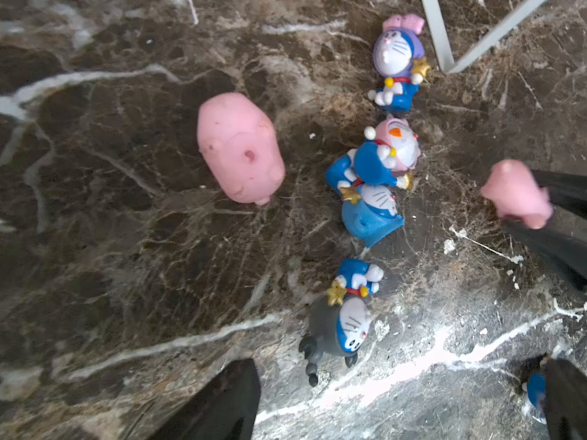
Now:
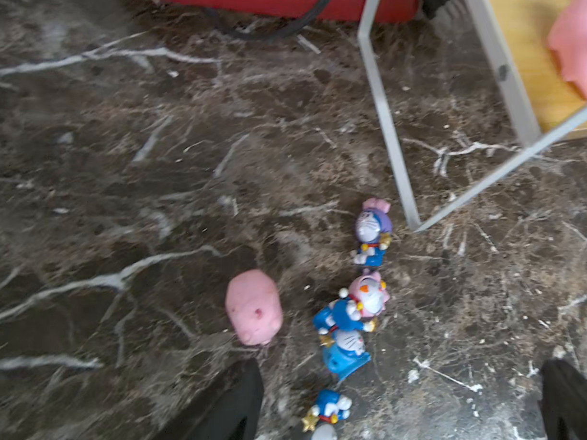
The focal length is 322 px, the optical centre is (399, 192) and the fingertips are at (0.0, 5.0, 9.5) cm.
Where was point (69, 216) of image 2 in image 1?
out of view
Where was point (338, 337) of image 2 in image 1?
[364, 193]
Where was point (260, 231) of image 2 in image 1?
[236, 52]
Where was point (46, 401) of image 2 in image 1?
out of view
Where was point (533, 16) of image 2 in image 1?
out of view
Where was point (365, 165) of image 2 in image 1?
out of view
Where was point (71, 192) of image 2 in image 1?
out of view
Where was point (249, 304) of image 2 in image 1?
[234, 141]
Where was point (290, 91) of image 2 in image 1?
out of view
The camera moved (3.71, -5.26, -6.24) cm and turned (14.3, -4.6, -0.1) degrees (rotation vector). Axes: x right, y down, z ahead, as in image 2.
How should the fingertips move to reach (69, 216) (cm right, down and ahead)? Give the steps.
In image 1: out of view, so can't triangulate
Estimated depth ~ 21.3 cm
Right of the camera = (x - centre x) * depth / focal length = (69 - 399) * 21.3 / 322 = -21.8 cm
Down from the camera = (y - centre y) * depth / focal length = (216 - 192) * 21.3 / 322 = 1.6 cm
Offset = (right, down, depth) - fingertips = (-21.8, 1.6, 21.3) - (0.0, 5.0, 9.5) = (-21.8, -3.4, 11.8) cm
Would closing now pinch that exact spot? no
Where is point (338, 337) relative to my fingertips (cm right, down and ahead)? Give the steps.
In image 1: (364, 193)
Lens distortion: small, but non-square pixels can throw off triangulation
Estimated depth ~ 21.9 cm
Right of the camera ~ -4.2 cm
Down from the camera ~ 9.3 cm
Offset = (right, down, depth) - fingertips = (-4.2, 9.3, 21.9) - (0.0, 5.0, 9.5) = (-4.2, 4.3, 12.4) cm
Would closing now pinch that exact spot? no
